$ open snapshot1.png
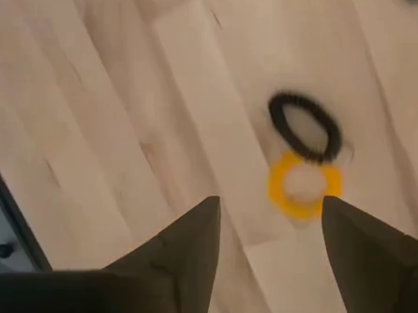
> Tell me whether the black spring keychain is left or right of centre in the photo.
Right.
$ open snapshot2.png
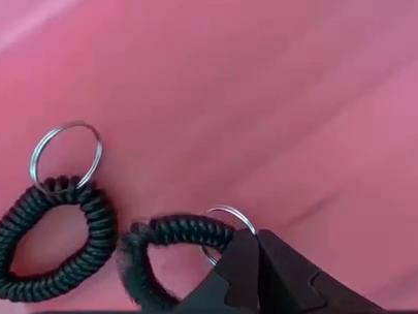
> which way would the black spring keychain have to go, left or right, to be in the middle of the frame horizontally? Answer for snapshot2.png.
Right.
